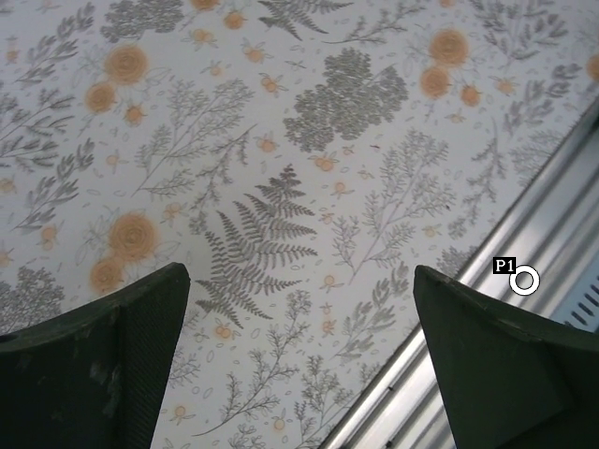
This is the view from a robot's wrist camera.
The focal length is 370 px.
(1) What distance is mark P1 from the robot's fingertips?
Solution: 29.7 centimeters
